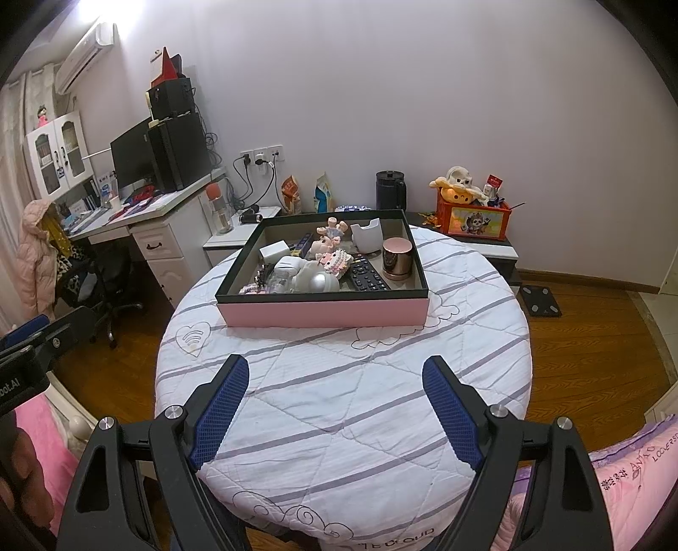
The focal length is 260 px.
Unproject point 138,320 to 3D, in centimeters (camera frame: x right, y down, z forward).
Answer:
(-138.9, 21.0, 147.1)

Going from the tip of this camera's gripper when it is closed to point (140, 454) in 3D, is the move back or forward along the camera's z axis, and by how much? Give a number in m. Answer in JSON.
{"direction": "back", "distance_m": 0.075}

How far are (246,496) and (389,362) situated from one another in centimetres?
21.6

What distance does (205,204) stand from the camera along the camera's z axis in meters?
1.136

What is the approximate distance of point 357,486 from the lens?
18.7cm

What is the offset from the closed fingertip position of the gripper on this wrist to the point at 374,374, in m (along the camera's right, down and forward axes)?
(0.044, 0.057, 0.152)

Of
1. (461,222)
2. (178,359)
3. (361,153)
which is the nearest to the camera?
(178,359)

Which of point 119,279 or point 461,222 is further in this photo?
point 119,279

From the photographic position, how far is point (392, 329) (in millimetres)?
327

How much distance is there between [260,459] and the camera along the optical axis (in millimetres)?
214

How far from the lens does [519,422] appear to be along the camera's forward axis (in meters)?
0.061

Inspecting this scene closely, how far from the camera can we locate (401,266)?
0.381 metres

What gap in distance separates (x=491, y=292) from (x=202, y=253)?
48.69 inches

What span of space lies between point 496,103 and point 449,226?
675 mm

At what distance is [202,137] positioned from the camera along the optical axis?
106.9cm

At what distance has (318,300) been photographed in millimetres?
314

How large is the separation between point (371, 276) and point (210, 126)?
1355 mm

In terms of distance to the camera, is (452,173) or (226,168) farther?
(226,168)

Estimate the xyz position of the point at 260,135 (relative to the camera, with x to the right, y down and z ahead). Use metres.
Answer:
(-0.377, -0.790, 1.130)

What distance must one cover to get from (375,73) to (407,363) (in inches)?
46.62

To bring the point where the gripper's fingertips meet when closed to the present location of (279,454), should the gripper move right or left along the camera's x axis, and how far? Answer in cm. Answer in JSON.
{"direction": "left", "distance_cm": 5.5}

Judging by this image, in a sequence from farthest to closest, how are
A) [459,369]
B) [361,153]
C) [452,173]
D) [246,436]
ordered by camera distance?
[361,153] → [452,173] → [459,369] → [246,436]

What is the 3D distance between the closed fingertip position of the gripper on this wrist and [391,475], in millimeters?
155

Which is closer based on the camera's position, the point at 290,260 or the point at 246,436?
the point at 246,436

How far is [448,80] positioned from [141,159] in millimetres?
1696

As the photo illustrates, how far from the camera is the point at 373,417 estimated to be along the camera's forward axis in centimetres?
24.0

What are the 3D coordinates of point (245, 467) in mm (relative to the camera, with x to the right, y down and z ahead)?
(-88, 176, 206)
